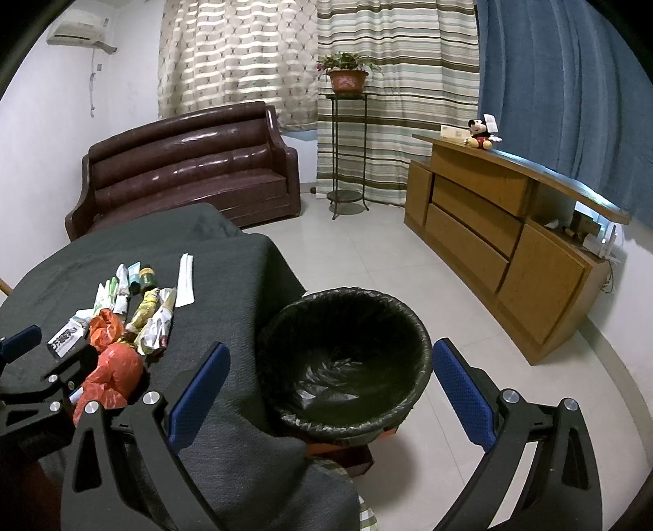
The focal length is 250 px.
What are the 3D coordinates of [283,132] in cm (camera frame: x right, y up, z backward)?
(-42.8, 126.3, -194.6)

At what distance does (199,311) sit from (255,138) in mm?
2043

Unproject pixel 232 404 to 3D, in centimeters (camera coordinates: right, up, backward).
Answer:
(-6.7, -8.8, -14.4)

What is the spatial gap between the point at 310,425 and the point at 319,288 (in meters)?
0.946

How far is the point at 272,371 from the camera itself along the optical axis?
0.292m

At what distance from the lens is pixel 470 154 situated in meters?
0.811

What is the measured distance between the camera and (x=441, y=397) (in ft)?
2.127

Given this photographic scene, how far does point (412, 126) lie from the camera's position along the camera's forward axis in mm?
1534

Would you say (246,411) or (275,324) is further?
(275,324)

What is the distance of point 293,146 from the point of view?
2.026 metres

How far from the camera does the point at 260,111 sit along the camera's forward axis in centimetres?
172.7

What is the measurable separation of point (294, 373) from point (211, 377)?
27.7cm

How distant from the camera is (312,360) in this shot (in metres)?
0.382

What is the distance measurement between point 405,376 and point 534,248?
74.2cm

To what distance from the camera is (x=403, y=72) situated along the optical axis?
1.319 m

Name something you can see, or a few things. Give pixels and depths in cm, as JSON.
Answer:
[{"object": "metal plant stand", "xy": [347, 150], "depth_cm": 181.9}, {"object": "plush toy", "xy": [481, 132], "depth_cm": 92.8}, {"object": "tiled floor", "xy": [367, 245], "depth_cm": 147.1}, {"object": "brown leather sofa", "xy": [183, 171], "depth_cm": 158.1}, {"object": "wooden cabinet", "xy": [510, 245], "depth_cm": 77.6}, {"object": "black-lined trash bin", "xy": [347, 293], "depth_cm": 38.3}]

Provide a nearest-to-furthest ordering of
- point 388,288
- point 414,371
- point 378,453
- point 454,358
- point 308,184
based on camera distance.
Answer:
point 454,358 → point 414,371 → point 378,453 → point 388,288 → point 308,184

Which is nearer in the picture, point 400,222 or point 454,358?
point 454,358
